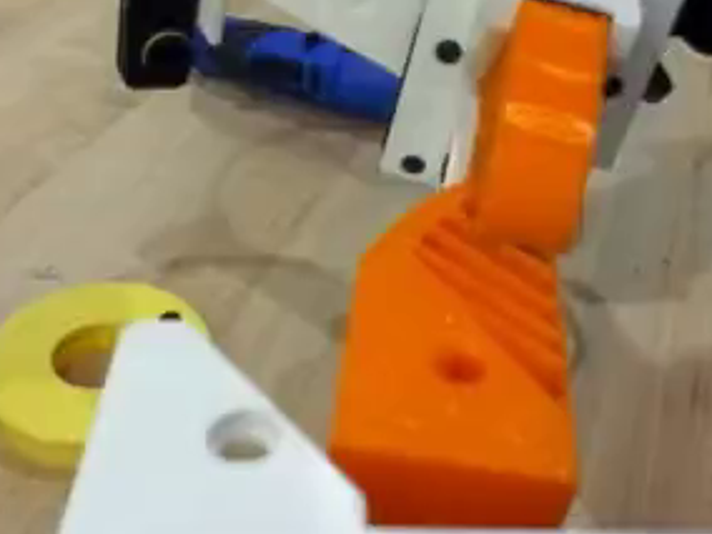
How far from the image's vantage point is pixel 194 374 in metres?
0.14

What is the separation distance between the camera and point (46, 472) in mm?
342

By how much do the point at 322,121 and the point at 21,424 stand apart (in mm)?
280

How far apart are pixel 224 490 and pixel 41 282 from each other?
0.33 m

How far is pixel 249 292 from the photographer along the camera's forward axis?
428 millimetres

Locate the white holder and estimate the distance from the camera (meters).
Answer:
[221,480], 0.124 meters

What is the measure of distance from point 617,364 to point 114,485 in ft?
1.05

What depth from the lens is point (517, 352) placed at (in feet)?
0.44

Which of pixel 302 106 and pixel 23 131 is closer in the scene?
pixel 23 131

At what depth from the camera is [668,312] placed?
1.448 ft

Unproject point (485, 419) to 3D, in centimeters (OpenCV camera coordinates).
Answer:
(1.7, 2.0, 12.3)

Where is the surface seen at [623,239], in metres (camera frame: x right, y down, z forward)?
(0.142, -0.015, 0.484)

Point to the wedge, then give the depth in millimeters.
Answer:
[472, 354], 132 millimeters

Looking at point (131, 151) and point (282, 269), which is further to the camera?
point (131, 151)

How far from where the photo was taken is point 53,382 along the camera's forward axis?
356mm

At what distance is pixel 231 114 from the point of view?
554mm

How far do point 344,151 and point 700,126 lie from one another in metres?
0.24

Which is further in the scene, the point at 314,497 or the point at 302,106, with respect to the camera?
the point at 302,106

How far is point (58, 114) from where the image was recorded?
21.11 inches
